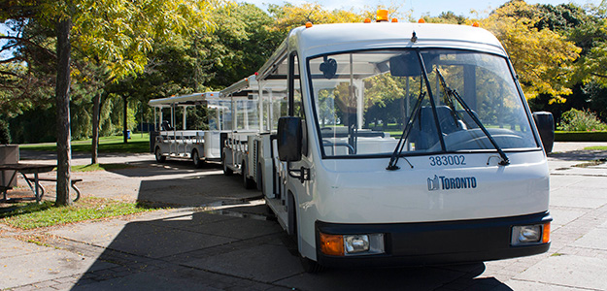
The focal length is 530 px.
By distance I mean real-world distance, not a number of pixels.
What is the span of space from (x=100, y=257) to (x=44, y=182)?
9.60 m

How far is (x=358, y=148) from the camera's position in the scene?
15.3 ft

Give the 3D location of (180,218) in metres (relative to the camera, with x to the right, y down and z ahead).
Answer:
(-2.05, 1.22, 8.85)

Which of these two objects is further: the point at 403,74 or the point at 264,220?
the point at 264,220

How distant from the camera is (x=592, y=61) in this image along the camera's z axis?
75.8 feet

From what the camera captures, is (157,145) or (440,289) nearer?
(440,289)

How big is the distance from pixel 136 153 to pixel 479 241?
2688 centimetres

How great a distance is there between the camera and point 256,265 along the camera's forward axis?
5.89 meters

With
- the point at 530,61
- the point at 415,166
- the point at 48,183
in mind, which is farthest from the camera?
the point at 530,61

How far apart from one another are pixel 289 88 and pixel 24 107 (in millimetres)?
17900

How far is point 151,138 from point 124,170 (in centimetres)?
425

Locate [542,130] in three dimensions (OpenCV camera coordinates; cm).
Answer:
(227, -14, 507)

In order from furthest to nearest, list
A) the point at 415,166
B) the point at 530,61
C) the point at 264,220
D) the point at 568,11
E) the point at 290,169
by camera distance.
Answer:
the point at 568,11, the point at 530,61, the point at 264,220, the point at 290,169, the point at 415,166

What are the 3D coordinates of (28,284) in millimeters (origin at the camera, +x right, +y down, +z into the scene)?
(-2728, 1383, 5297)

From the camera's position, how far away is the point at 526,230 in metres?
4.43

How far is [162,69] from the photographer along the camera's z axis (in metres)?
27.5

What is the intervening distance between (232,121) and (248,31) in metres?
19.5

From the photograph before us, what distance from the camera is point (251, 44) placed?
31.9 m

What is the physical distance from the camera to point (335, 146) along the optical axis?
15.3ft

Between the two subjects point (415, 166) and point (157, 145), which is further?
point (157, 145)

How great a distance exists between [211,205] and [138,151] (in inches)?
839

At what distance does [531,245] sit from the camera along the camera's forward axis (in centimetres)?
440

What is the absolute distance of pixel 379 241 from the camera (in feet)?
13.9
